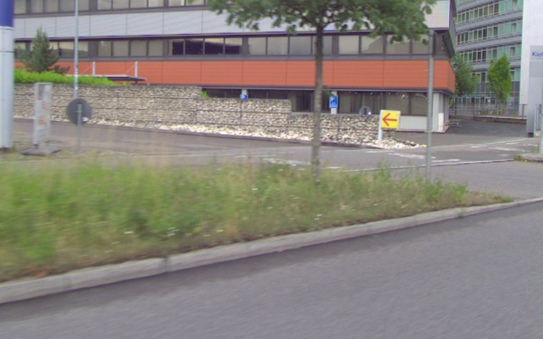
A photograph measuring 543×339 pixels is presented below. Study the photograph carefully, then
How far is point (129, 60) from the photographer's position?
47233mm

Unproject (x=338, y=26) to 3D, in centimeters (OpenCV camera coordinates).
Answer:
(125, -259, 1070)

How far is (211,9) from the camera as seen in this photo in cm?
824

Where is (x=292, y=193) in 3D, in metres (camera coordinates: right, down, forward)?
(0.29, 0.32, 8.22)

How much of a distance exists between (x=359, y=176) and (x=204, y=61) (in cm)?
3701

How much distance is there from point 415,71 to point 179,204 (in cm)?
3542

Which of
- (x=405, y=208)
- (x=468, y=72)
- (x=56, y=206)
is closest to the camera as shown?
(x=56, y=206)

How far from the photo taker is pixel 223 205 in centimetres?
733

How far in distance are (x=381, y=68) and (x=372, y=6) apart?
110ft

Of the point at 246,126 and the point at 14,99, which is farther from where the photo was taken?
the point at 246,126

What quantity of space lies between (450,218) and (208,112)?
1585 cm

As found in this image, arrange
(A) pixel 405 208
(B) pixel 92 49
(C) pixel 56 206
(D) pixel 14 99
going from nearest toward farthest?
(C) pixel 56 206 → (A) pixel 405 208 → (D) pixel 14 99 → (B) pixel 92 49

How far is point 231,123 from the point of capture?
23.4 m

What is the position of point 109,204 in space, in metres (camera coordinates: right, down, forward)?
(-1.75, 0.36, 6.09)

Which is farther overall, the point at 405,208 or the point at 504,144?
the point at 504,144

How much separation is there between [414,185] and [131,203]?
5.95 meters

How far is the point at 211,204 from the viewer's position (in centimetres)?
700

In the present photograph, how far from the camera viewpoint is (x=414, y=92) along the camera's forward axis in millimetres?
41393

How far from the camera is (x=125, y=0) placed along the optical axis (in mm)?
52468

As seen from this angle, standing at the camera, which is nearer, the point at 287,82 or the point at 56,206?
the point at 56,206

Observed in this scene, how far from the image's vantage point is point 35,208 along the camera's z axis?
574cm

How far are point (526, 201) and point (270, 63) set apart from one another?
111 feet

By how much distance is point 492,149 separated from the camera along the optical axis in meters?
20.8
